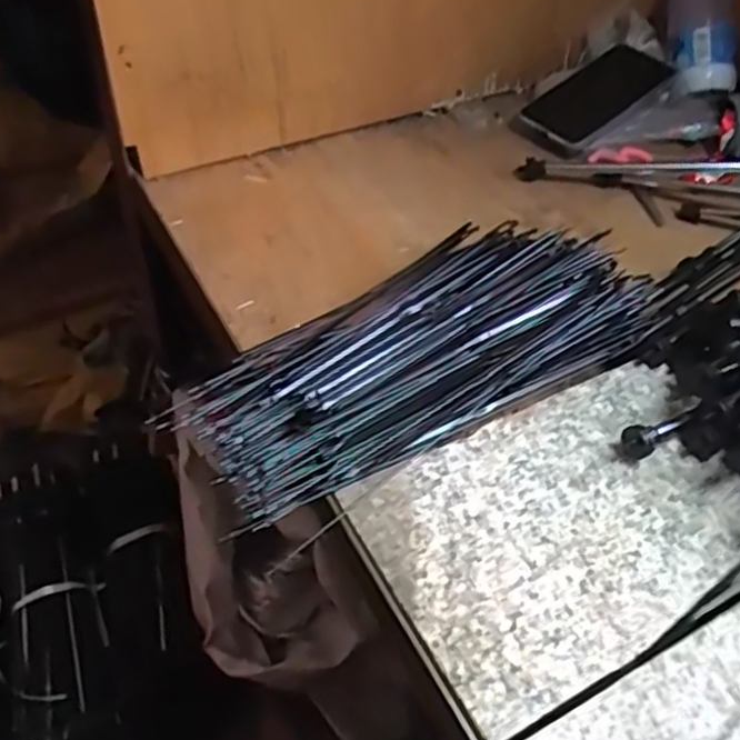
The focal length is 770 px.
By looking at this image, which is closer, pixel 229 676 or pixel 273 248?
pixel 273 248

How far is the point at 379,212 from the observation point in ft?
2.093

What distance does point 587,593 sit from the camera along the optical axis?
39.3cm

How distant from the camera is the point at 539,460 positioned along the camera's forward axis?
1.474 ft

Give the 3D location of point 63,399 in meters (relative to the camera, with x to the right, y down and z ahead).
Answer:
(-0.531, 0.051, 1.362)

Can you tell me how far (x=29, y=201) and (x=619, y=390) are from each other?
0.909m

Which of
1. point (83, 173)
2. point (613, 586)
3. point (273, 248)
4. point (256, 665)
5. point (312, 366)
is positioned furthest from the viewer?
point (83, 173)

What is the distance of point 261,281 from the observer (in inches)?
22.99

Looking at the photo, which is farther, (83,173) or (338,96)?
(83,173)

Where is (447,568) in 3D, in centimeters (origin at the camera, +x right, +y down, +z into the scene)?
(4.0, 10.3, 40.0)

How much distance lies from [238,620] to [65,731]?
0.200 m

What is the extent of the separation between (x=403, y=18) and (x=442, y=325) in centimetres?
35.2

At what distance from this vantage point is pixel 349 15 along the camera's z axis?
682 mm

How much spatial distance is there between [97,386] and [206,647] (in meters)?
0.641

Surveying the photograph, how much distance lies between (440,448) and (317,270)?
0.212m

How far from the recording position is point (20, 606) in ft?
2.903

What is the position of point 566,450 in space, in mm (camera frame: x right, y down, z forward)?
(117, 48, 456)

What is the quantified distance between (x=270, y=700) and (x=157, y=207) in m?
0.565

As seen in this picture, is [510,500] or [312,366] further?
[312,366]

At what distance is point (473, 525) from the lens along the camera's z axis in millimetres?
419

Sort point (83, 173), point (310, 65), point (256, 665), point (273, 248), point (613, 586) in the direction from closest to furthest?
point (613, 586)
point (273, 248)
point (310, 65)
point (256, 665)
point (83, 173)

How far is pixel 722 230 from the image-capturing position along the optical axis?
63.0 centimetres

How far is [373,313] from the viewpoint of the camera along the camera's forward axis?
513mm
